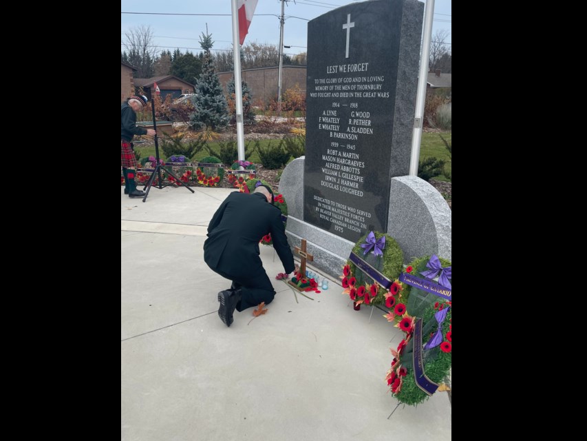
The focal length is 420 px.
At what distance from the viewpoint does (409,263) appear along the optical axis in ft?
13.4

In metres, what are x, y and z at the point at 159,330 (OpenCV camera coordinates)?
(-1.18, 0.97, 3.74)

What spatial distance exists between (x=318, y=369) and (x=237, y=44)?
684 cm

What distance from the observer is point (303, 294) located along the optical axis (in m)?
4.47

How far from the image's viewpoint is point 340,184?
4.92 m

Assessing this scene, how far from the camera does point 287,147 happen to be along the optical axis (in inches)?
470

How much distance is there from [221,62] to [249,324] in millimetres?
53259

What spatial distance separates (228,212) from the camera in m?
4.13

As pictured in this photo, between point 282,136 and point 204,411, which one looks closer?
point 204,411

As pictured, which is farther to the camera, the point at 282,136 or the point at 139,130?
the point at 282,136

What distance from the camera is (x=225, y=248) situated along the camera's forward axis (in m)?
3.89

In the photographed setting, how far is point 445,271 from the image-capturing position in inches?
128

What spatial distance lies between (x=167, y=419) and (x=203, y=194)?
22.1 feet

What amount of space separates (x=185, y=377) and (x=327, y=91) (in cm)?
335

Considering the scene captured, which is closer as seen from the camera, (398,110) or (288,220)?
(398,110)

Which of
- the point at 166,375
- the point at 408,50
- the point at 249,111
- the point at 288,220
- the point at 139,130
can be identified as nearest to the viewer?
the point at 166,375

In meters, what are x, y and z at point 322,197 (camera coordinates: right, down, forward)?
(0.36, -0.28, 5.25)

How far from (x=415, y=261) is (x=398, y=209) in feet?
2.48

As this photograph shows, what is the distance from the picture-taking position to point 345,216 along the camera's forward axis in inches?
194

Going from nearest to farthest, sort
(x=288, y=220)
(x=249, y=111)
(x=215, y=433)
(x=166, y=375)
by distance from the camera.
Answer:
(x=215, y=433) → (x=166, y=375) → (x=288, y=220) → (x=249, y=111)

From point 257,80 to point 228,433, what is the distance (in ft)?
142

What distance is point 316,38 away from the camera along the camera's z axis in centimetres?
490

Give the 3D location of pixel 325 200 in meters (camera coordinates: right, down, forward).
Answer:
(0.39, -0.24, 5.21)
